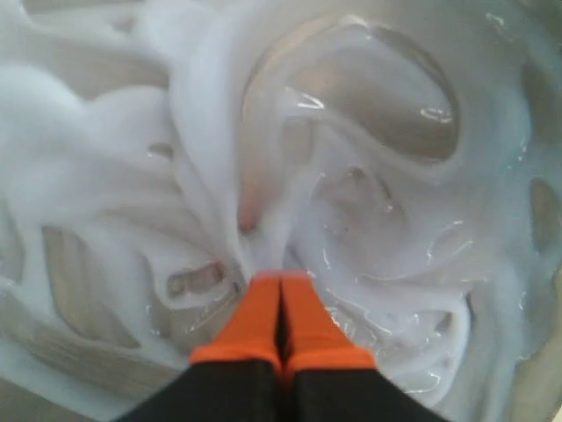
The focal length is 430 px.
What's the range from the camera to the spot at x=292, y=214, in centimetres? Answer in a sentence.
The camera is 12.8 centimeters from the spot at x=292, y=214.
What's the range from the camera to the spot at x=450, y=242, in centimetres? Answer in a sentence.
The camera is 13.6 centimeters from the spot at x=450, y=242.
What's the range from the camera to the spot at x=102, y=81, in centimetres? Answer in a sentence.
The camera is 11.0 centimeters from the spot at x=102, y=81.
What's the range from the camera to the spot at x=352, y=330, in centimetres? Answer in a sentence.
The camera is 14.2 centimeters from the spot at x=352, y=330.
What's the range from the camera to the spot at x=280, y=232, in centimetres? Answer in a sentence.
The camera is 12.9 centimeters from the spot at x=280, y=232.
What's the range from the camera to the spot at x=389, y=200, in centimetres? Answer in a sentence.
The camera is 13.0 centimeters from the spot at x=389, y=200.
